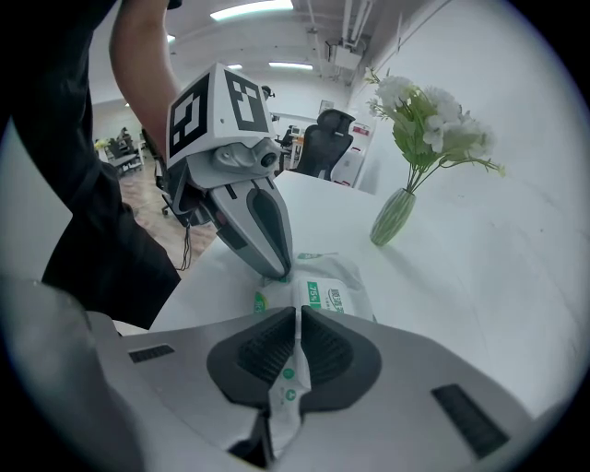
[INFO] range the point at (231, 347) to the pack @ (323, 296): 105 millimetres
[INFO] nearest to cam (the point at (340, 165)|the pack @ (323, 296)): the pack @ (323, 296)
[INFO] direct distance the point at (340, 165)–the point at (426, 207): 1294 millimetres
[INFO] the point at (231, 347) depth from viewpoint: 46 millimetres
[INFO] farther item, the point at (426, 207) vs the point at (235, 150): the point at (426, 207)
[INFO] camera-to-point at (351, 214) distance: 388 millimetres
